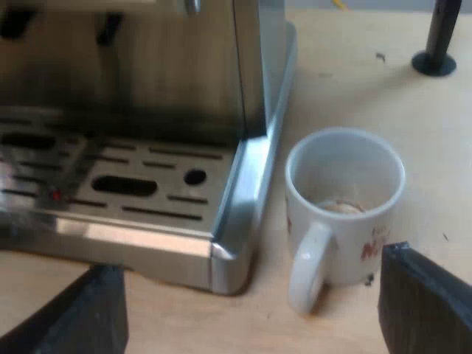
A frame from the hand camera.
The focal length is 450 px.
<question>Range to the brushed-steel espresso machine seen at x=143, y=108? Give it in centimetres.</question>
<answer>41.7</answer>
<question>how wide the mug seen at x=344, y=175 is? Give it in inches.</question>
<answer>2.9</answer>
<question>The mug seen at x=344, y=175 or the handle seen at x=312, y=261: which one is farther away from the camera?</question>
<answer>mug</answer>
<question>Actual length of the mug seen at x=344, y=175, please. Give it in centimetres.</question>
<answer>12.1</answer>
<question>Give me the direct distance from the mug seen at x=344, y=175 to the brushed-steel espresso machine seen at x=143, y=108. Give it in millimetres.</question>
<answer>192</answer>
